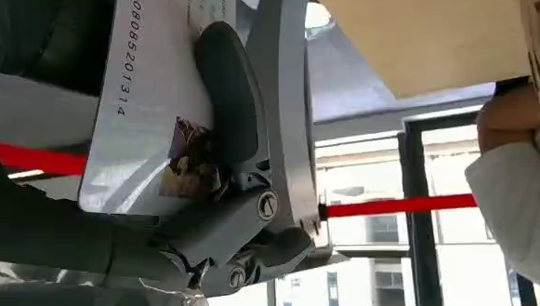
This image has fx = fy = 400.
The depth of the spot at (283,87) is 4.2ft.
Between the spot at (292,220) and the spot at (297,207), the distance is 0.2ft.
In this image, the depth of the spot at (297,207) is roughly 4.0ft.
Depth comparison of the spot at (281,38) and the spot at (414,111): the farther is the spot at (414,111).
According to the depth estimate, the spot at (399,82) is 1.7ft from the camera.
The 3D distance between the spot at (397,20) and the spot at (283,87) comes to 3.0ft.
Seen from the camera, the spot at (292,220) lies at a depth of 3.8ft.
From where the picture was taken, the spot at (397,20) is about 1.2ft away.
